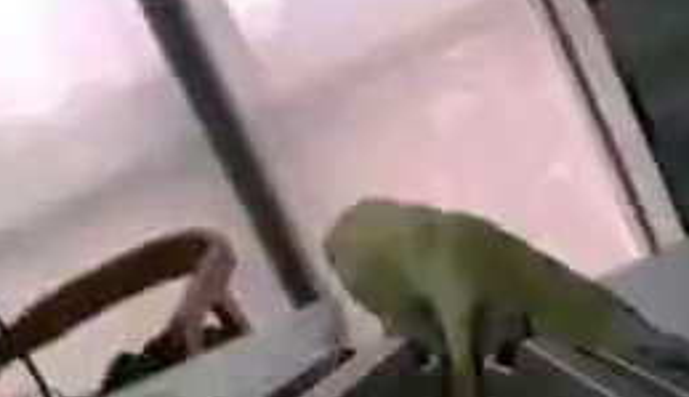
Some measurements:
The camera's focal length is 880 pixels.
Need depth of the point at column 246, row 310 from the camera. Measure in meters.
approx. 1.947 meters

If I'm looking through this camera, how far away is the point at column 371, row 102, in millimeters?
approx. 1764 millimeters

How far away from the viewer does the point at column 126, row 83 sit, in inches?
approx. 72.6 inches

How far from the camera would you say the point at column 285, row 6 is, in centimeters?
approx. 173.3 centimeters

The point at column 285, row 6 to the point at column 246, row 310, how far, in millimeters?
approx. 662 millimeters

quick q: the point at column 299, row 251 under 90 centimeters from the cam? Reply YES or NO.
NO

